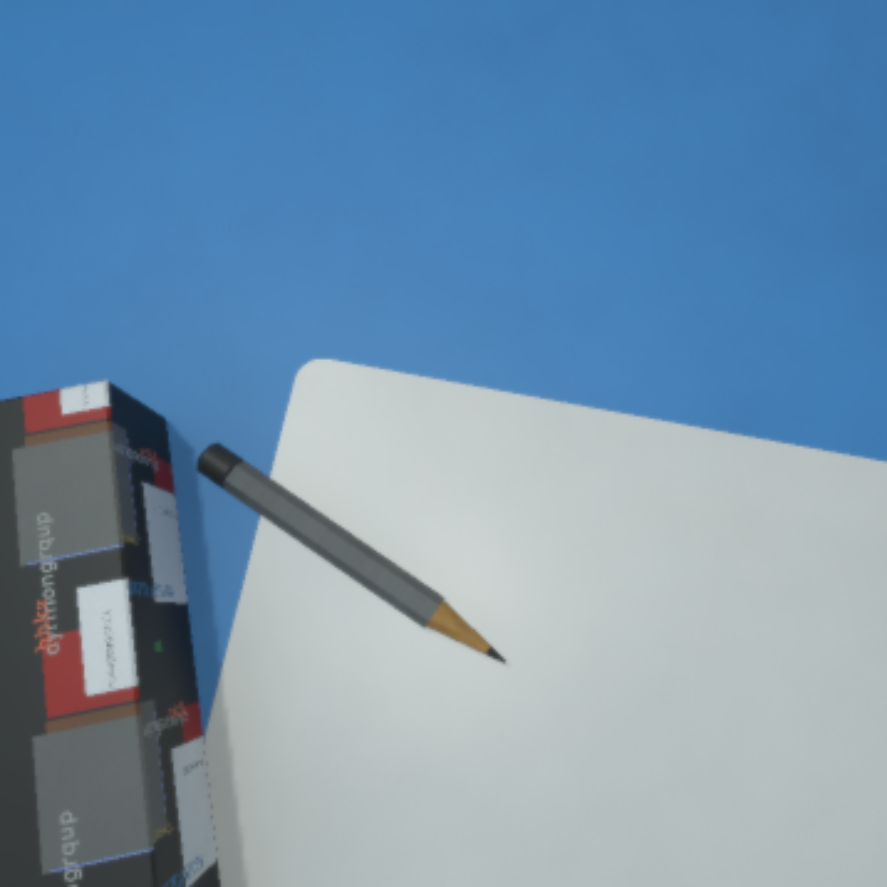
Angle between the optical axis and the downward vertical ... 12°
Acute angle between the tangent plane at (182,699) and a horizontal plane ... 90°
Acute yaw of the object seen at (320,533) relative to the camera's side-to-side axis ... 34°
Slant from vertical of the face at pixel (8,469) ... 90°
